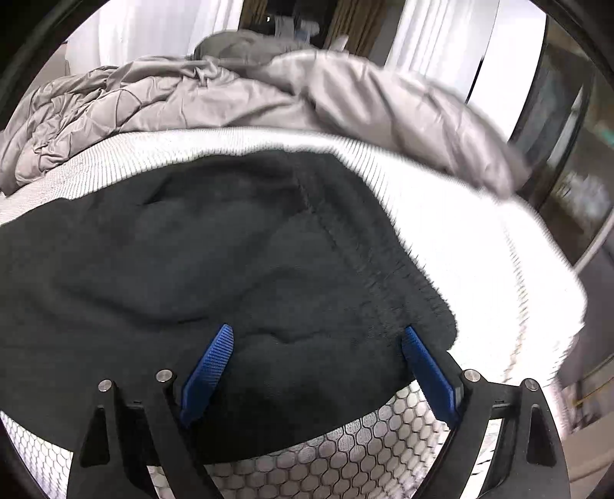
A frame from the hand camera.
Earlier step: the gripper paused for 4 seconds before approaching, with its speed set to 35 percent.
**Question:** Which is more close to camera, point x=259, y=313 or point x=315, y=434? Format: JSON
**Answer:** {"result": "point x=315, y=434"}

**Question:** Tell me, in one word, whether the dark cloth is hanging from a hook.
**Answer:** No

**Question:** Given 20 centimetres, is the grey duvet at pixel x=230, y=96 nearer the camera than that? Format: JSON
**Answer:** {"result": false}

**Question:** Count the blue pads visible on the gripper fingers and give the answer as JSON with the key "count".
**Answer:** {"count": 2}

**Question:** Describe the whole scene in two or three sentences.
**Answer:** A dark, charcoal-coloured piece of fabric, possibly a garment, lies spread on a white textured surface that looks like a bed. Crumpled grey bedding is bunched up behind it, with white curtains in the background. Black gripper fingers with blue pads reach in from the bottom of the view.

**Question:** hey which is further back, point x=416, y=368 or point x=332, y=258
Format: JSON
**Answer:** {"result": "point x=332, y=258"}

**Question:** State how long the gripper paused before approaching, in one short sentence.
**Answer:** The gripper paused for 4 seconds.

